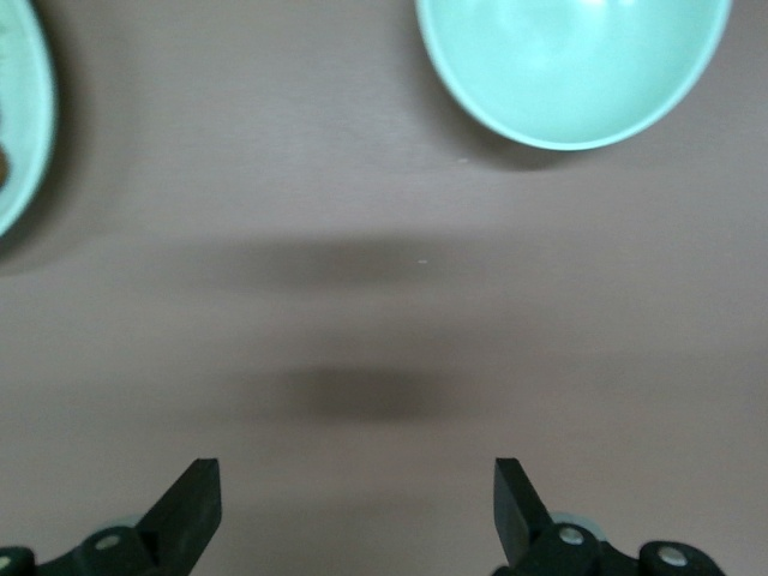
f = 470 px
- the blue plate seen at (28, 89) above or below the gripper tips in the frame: above
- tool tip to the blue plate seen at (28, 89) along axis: 0.084 m
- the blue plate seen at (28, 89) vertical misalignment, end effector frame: 0.159 m up
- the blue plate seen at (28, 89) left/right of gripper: left
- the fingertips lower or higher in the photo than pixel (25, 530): higher
